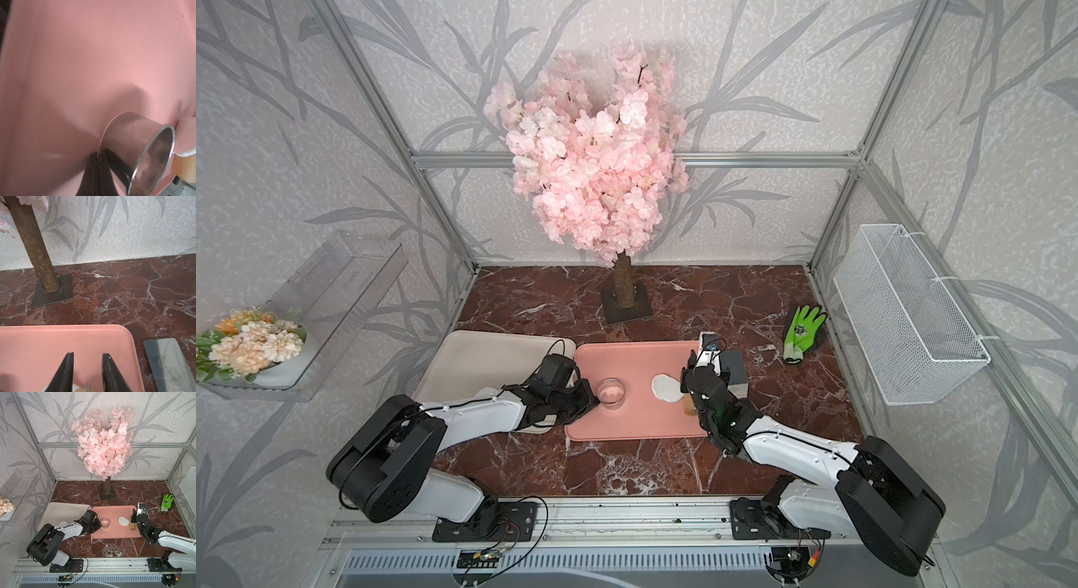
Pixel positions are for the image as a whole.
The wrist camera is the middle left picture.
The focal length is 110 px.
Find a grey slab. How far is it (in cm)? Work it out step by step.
Pixel: (168, 365)
Edges: (152, 372), (186, 361)
Span in the image = sqrt((186 - 152)**2 + (372 - 361)**2) = 36 px
Actual span ~ 6.5 cm
Depth = focal length * actual span / span in the image = 110 * 6.5 / 36 = 19.9 cm
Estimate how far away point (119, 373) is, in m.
0.062
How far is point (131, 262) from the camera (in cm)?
45.7
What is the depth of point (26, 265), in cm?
58.5
